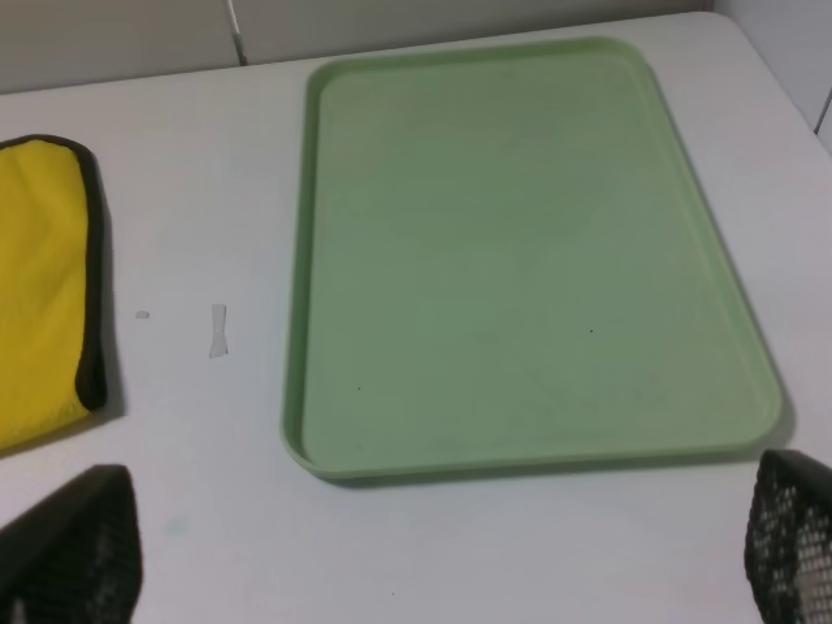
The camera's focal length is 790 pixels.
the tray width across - 28 cm
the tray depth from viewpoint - 52 cm
